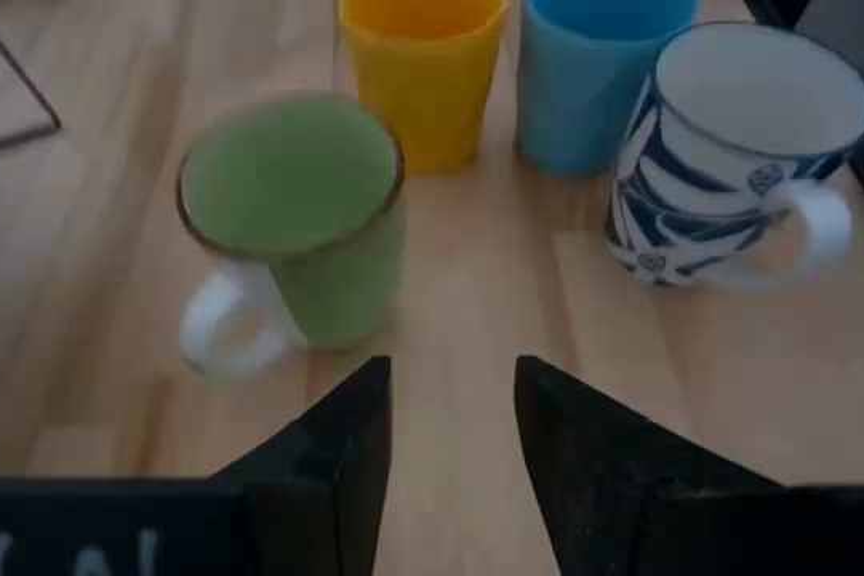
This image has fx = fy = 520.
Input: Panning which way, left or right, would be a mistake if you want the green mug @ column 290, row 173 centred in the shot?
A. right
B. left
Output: A
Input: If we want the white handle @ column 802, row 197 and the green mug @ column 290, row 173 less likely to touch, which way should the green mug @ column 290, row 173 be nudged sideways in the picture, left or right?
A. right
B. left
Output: B
